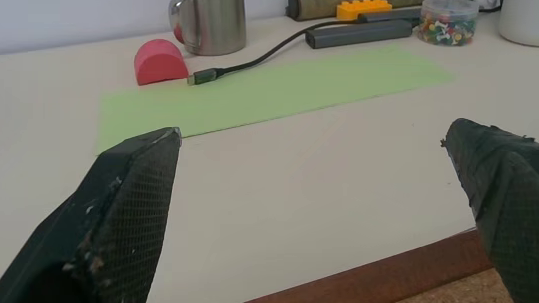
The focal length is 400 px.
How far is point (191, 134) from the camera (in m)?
0.30
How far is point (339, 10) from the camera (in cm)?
56.8
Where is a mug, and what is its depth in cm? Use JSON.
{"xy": [207, 17], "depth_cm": 42.8}
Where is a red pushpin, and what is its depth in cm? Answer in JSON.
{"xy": [158, 58], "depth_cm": 38.5}
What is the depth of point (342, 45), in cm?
49.1
